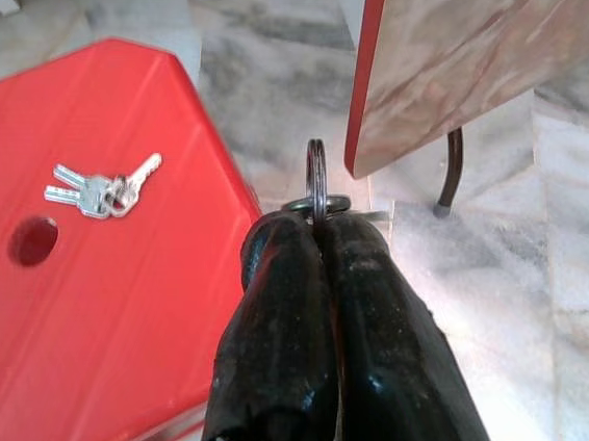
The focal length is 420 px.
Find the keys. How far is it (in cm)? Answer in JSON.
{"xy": [103, 188], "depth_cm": 26.9}
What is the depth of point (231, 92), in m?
0.819
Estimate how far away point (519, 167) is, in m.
0.765
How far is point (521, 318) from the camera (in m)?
0.674
